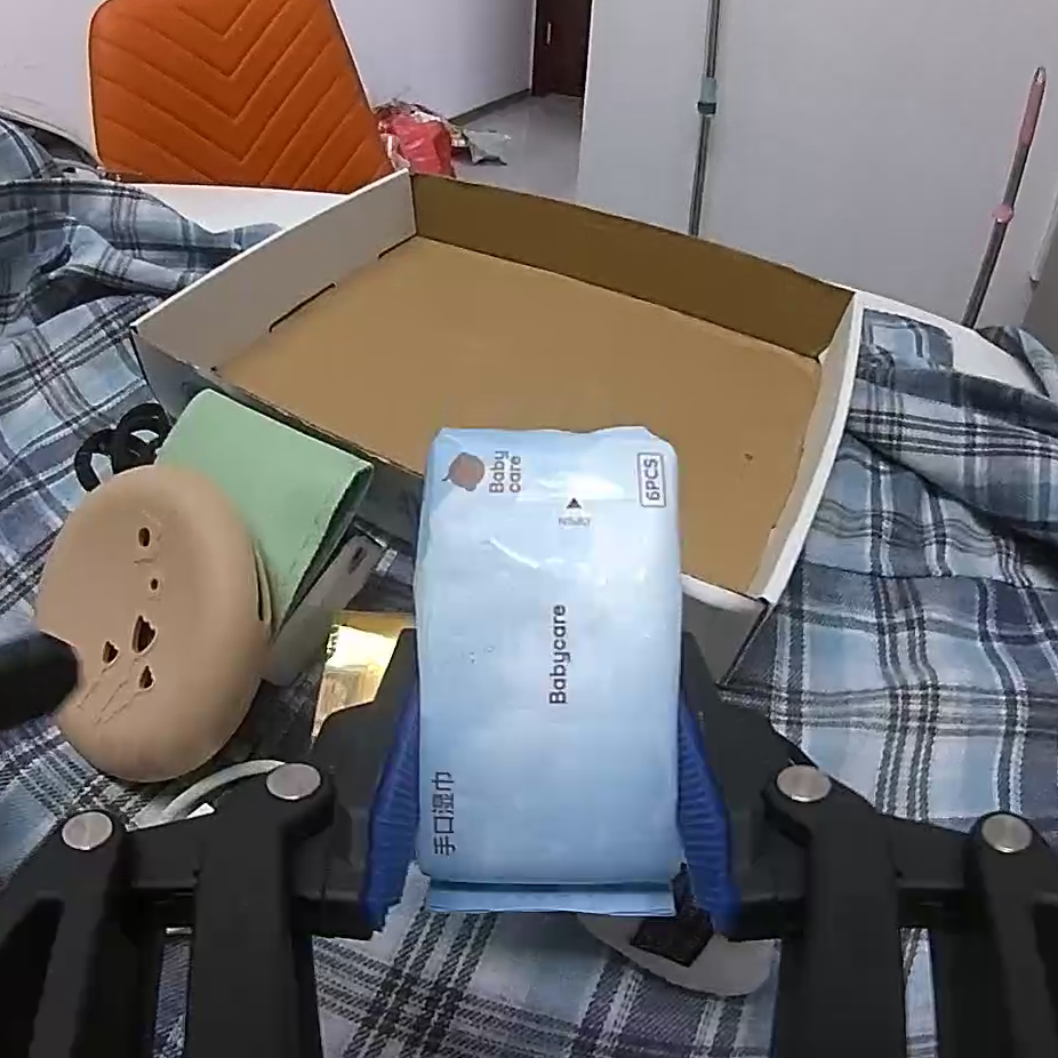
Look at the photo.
Edge to edge, the pale blue tissue pack at x=550, y=538 spans 4 cm.
From the viewpoint of this photo, the plaid shirt at x=1012, y=616 is 21 cm away.
For the pale blue tissue pack at x=550, y=538 versus the cardboard box at x=423, y=306, closer to the camera is the pale blue tissue pack.
